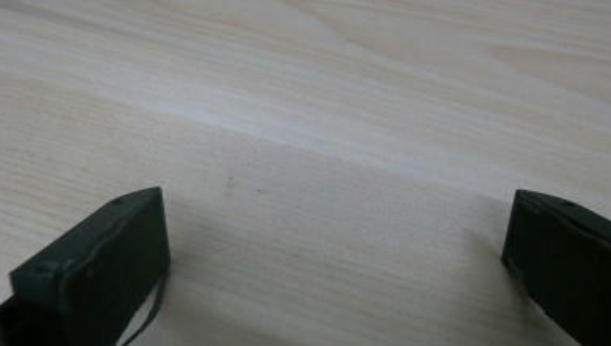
The camera sees the spot at pixel (101, 179) at a depth of 4 inches.
Looking through the camera, the spot at pixel (281, 117) is about 5 inches away.
The spot at pixel (541, 106) has a depth from the camera of 5 inches.
Looking through the camera, the spot at pixel (91, 126) is about 5 inches away.
The camera is separated from the spot at pixel (463, 86) by 5 inches.
Taking depth into account, the spot at pixel (463, 86) and the spot at pixel (101, 179) are 5 inches apart.
The spot at pixel (457, 311) sits 4 inches from the camera.
